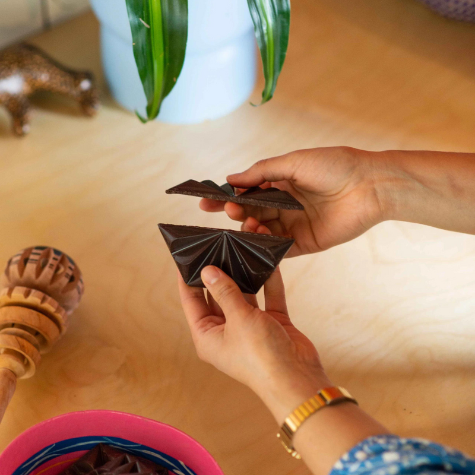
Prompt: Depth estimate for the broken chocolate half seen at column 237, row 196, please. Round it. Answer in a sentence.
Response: The broken chocolate half seen at column 237, row 196 sits 56 cm from the camera.

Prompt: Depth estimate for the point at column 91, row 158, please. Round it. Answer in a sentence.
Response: The point at column 91, row 158 sits 74 cm from the camera.

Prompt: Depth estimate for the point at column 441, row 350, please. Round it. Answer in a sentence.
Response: The point at column 441, row 350 sits 61 cm from the camera.

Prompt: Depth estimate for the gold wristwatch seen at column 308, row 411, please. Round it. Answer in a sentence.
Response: The gold wristwatch seen at column 308, row 411 sits 47 cm from the camera.

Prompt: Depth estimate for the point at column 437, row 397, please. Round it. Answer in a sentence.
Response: The point at column 437, row 397 sits 58 cm from the camera.

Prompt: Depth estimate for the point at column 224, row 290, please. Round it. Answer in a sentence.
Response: The point at column 224, row 290 sits 53 cm from the camera.

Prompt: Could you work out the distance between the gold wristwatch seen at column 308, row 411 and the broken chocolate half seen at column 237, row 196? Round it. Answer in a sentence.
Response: The distance from the gold wristwatch seen at column 308, row 411 to the broken chocolate half seen at column 237, row 196 is 17 cm.

